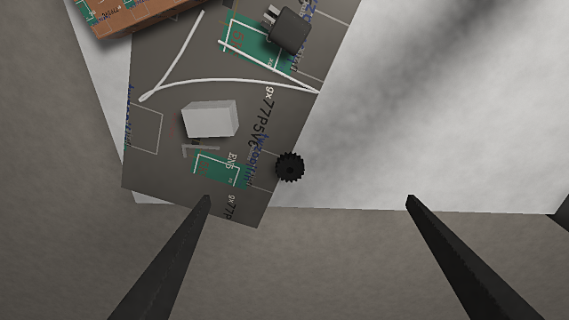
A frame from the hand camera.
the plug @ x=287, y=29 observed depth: 32 centimeters
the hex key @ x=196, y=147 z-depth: 44 centimeters
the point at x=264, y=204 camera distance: 50 centimeters
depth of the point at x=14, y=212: 164 centimeters
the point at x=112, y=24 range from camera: 31 centimeters
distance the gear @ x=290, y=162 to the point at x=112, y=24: 31 centimeters
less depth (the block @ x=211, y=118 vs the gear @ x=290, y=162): the block
